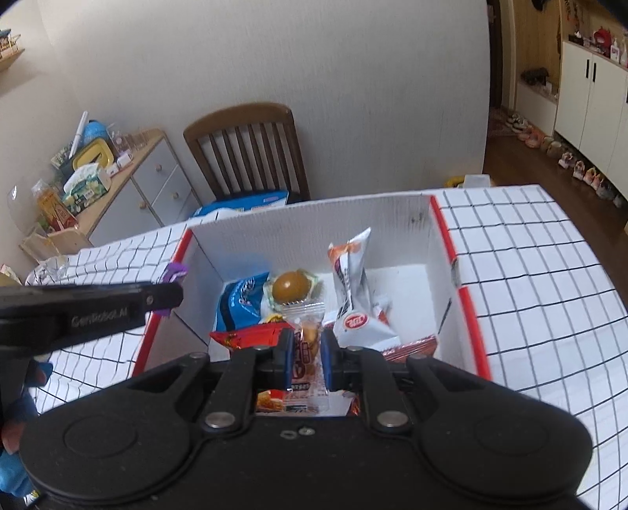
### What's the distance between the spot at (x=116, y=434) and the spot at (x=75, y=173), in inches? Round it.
Approx. 38 inches.

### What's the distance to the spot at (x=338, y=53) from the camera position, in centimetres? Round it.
Approx. 77 centimetres.

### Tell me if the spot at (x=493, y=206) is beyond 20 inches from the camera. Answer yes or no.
No.

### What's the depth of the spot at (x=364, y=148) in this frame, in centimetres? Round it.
Approx. 105 centimetres.

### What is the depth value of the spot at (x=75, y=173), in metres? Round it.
Approx. 0.65 metres.

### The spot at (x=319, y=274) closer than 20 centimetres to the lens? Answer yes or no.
No.

